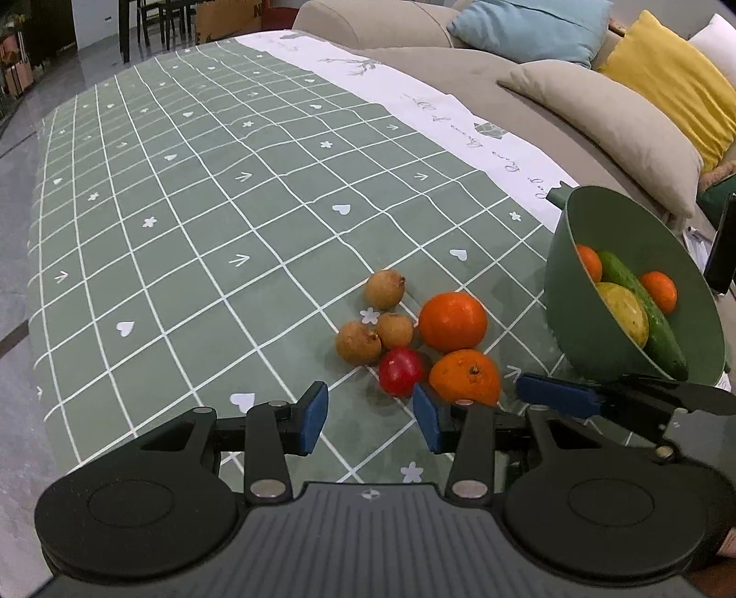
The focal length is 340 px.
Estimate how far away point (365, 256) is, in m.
0.259
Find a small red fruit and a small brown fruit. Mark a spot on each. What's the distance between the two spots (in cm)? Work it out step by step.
Small red fruit: pixel (402, 368), depth ≈ 19.3 cm
Small brown fruit: pixel (356, 343), depth ≈ 19.7 cm
Gap in the image plane ≈ 3.0 cm
Depth gap = 19.7 - 19.3 = 0.4 cm
Straight-line distance = sqrt(gap in the image plane^2 + depth gap^2) = sqrt(3.0^2 + 0.4^2) = 3.0 cm
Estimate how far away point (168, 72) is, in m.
0.454
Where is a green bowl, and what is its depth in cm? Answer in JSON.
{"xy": [599, 219], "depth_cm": 26.0}
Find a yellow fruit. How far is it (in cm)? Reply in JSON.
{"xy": [619, 300], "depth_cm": 19.9}
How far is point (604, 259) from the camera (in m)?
0.265
